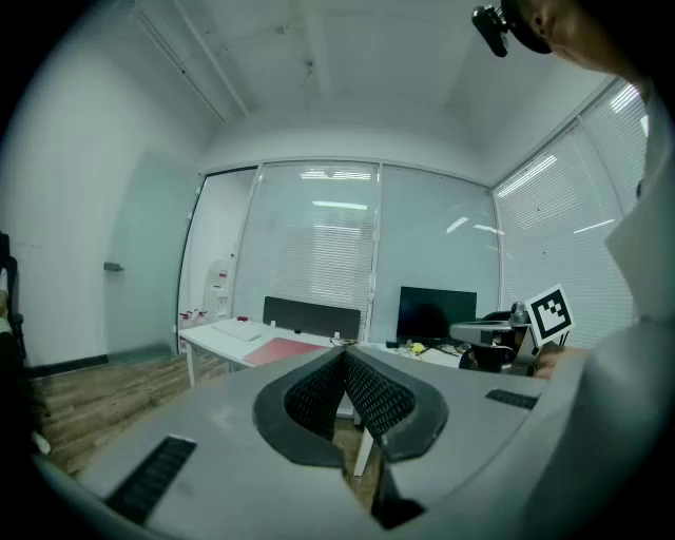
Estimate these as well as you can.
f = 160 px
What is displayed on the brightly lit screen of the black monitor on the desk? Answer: The screen of the black monitor is not brightly lit; it is dark and displays nothing visible.
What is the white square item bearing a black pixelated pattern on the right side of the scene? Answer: It is a fiducial marker, printed with a black-and-white pattern.
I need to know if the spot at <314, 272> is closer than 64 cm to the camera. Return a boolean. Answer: False
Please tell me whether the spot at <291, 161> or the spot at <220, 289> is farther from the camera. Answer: The spot at <220, 289>.
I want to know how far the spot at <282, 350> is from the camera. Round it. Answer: 83 cm.
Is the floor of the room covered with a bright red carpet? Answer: No, the floor has a brown, wood-look surface.
